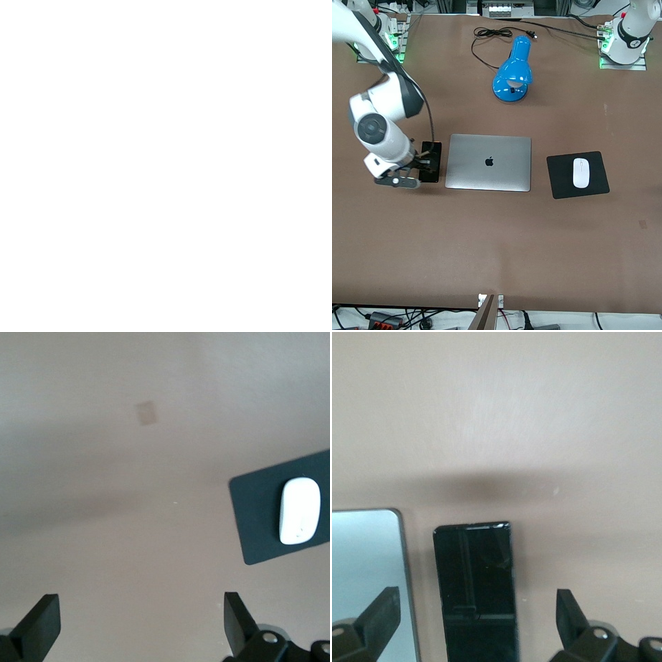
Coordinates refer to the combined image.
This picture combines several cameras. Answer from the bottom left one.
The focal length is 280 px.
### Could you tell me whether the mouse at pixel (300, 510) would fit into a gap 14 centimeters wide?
yep

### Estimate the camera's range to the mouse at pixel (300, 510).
42.5 centimeters

